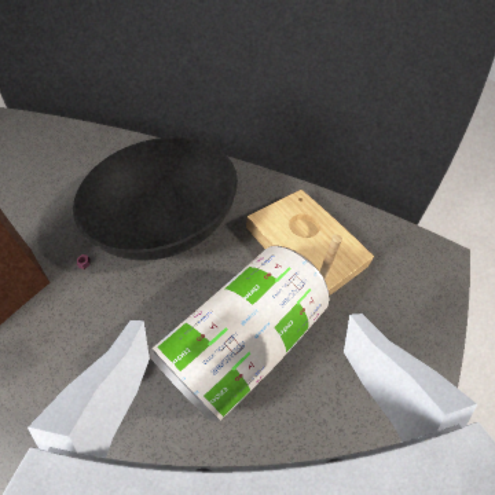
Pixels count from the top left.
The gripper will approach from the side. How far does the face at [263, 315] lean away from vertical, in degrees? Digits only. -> 72
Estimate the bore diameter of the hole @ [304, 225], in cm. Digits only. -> 3
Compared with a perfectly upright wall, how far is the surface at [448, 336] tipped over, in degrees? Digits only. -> 90
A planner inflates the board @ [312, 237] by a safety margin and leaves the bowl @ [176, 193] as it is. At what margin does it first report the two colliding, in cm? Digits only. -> 2
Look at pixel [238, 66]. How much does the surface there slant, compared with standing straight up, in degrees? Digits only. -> 0
